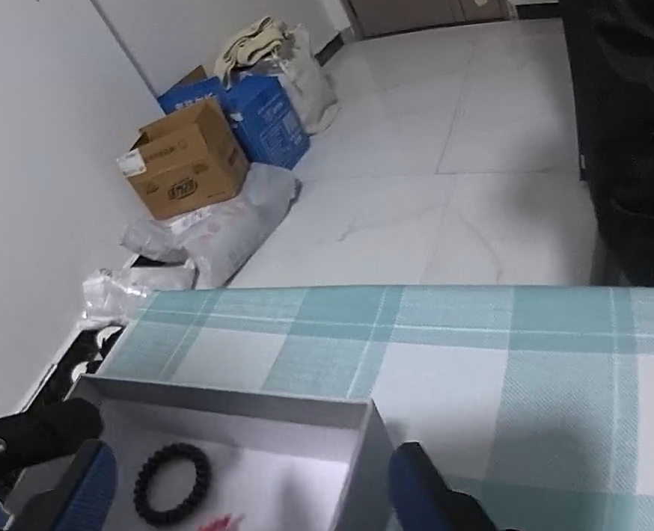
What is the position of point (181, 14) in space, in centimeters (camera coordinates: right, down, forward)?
(-45.1, -86.9, 134.7)

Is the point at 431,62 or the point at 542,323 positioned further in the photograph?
the point at 431,62

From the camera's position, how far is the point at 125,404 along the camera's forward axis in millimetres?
248

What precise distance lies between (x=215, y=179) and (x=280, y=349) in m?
0.89

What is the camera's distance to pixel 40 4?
0.90 meters

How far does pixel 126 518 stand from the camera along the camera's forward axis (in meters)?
0.22

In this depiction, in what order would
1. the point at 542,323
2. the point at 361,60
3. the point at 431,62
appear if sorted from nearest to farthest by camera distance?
the point at 542,323 → the point at 431,62 → the point at 361,60

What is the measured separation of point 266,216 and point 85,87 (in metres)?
0.61

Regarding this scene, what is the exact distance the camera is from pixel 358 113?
157.3cm

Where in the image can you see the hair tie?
[172,485]

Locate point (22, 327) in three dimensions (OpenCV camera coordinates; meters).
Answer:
(-0.722, 0.133, 0.924)

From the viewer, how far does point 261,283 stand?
1052mm

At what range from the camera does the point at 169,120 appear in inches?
44.51

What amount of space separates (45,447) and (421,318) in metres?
0.21

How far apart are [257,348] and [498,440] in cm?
16.6

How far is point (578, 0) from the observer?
312 millimetres

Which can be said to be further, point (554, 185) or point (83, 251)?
point (83, 251)

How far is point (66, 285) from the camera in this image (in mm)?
1031
